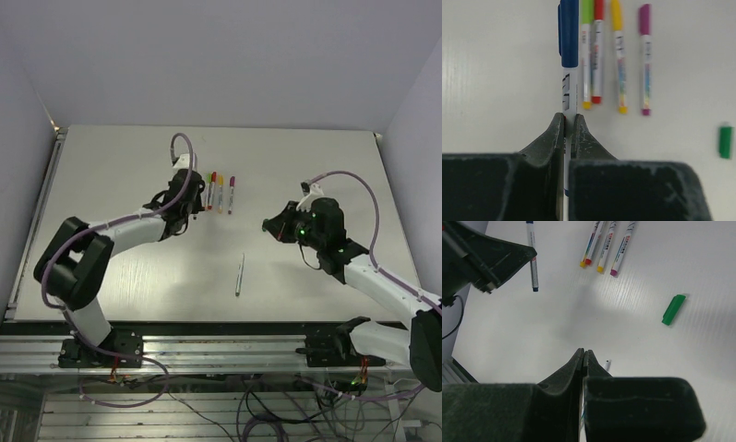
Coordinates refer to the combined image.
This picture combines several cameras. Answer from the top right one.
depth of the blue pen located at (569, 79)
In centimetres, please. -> 13.1 cm
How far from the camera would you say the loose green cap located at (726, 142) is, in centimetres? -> 25.7 cm
